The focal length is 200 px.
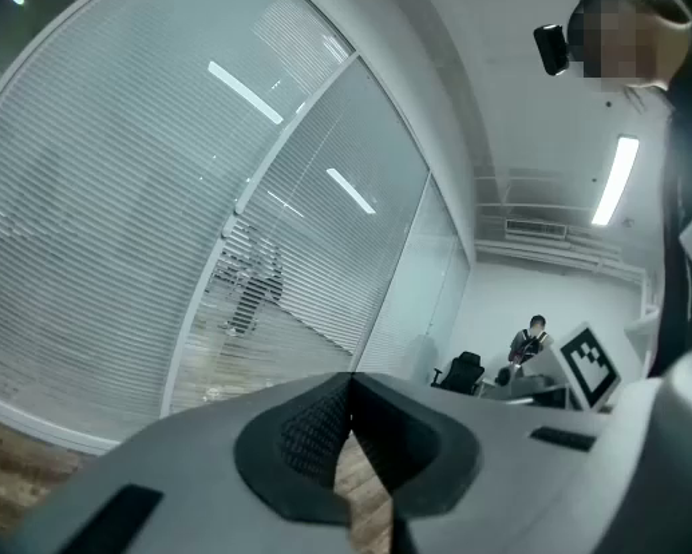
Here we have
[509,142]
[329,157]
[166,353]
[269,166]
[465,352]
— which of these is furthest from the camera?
[465,352]

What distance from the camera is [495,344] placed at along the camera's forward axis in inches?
115.32

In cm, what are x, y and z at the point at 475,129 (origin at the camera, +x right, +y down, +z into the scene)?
(185.3, -209.2, 217.1)

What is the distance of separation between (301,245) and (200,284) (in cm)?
52.6

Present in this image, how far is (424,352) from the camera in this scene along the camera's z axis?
100.78 inches

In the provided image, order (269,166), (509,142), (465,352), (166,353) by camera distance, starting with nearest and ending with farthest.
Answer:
(166,353) → (269,166) → (509,142) → (465,352)

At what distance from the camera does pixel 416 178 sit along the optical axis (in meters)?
1.725

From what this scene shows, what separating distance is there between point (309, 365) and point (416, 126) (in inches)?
86.89

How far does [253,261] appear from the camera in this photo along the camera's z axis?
883mm

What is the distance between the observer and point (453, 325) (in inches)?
130.21

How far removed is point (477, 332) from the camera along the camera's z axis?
10.355ft

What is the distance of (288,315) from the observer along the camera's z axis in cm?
106.2

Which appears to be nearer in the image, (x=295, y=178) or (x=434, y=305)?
(x=295, y=178)

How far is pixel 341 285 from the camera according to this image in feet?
4.261

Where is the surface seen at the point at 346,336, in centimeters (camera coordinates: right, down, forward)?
(0.0, 42.7, 141.3)

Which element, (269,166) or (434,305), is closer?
(269,166)

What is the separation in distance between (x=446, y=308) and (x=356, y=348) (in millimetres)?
1946

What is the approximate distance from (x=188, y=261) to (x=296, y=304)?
0.579 meters

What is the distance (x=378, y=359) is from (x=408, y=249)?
1.046 meters

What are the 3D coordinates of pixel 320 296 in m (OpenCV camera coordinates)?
(-0.152, 0.117, 1.194)

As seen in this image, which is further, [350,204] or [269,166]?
[350,204]

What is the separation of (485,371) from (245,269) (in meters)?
3.790

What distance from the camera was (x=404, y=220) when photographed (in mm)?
1686
